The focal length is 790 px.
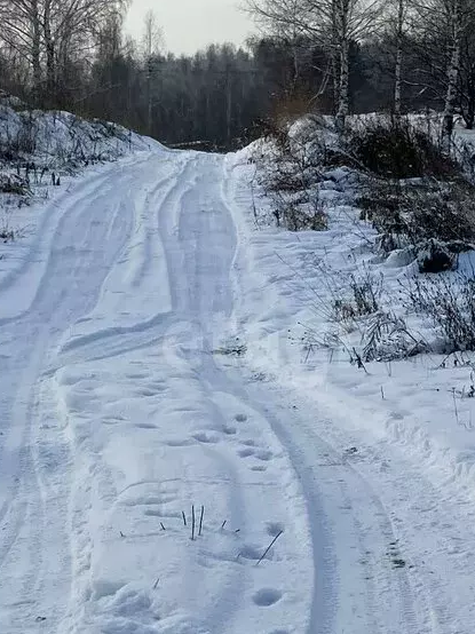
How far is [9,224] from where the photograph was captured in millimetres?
11215

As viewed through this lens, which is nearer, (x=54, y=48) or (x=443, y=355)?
(x=443, y=355)

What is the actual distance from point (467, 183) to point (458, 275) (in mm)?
6093

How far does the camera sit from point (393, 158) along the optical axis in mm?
14497

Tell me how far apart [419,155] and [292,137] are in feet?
16.5

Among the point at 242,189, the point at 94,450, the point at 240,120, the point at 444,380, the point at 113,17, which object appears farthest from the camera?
the point at 240,120

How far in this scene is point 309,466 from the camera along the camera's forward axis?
4.29m

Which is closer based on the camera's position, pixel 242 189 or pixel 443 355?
pixel 443 355

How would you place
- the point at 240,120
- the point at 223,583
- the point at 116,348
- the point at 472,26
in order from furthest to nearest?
the point at 240,120, the point at 472,26, the point at 116,348, the point at 223,583

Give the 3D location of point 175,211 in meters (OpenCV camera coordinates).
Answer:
(-1.00, -1.71, 12.89)

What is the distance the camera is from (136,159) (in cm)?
2164

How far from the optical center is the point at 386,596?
9.87 ft

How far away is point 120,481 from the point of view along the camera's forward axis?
13.3ft

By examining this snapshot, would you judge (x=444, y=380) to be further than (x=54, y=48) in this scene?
No

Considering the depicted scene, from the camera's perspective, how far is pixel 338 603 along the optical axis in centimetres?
296

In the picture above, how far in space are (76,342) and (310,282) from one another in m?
3.08

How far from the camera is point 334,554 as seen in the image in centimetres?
334

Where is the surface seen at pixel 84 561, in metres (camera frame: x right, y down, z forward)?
(-0.64, 1.02, 3.28)

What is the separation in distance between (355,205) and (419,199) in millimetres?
1728

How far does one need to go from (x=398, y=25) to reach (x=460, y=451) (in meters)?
20.8

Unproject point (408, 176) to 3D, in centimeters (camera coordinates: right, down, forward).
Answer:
(306, -251, 1416)

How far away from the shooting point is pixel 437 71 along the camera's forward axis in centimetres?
2283

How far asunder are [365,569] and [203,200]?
11.5 meters
